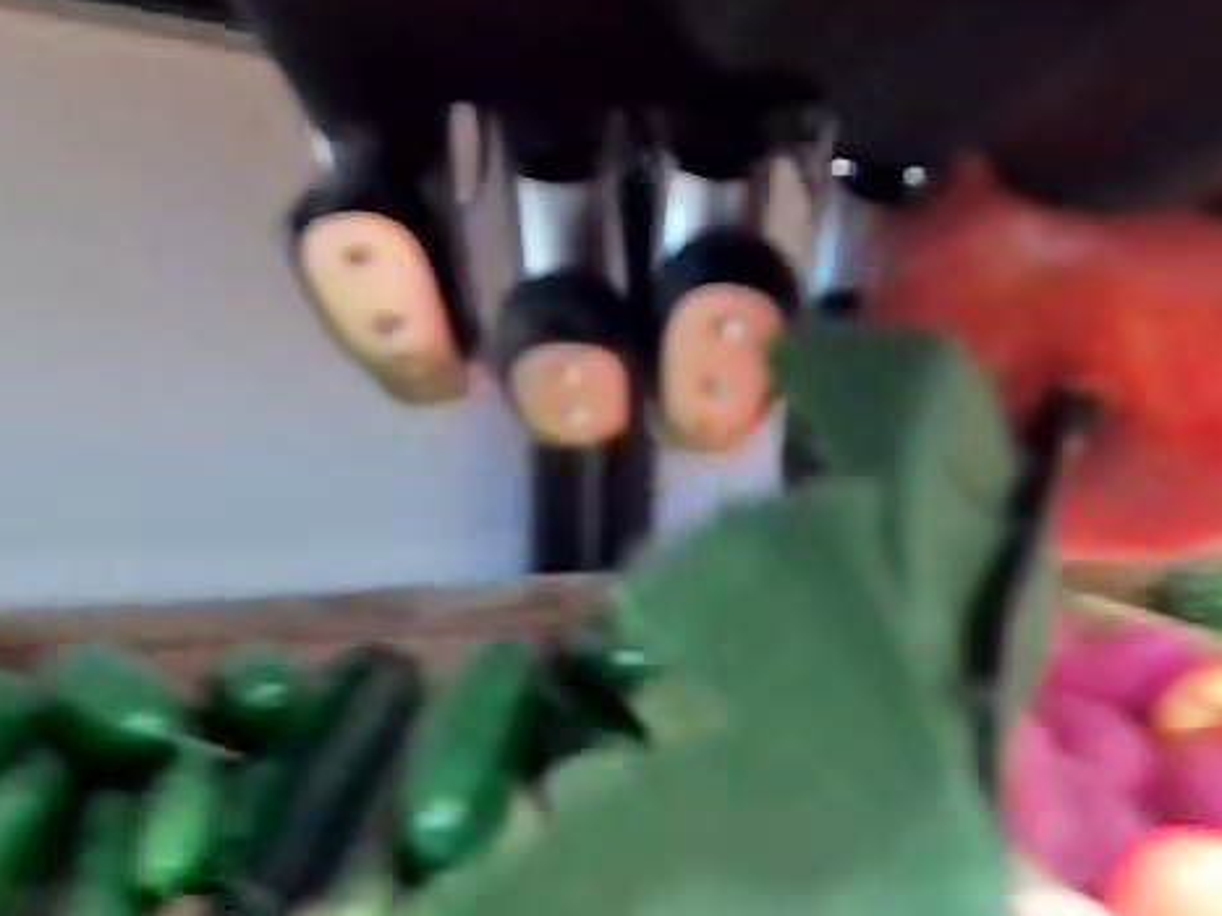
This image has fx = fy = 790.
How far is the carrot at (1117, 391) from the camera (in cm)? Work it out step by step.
Physical size ≈ 3.7 cm
Edges: (1085, 557), (1151, 215)
Apparent size = √((1151 − 1085)² + (557 − 215)²) = 348 px
Distance from the camera = focal length × physical size ÷ apparent size = 790 × 3.7 ÷ 348 = 8.4 cm
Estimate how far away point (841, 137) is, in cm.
7.7
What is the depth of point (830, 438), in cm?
7.5
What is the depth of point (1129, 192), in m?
0.074
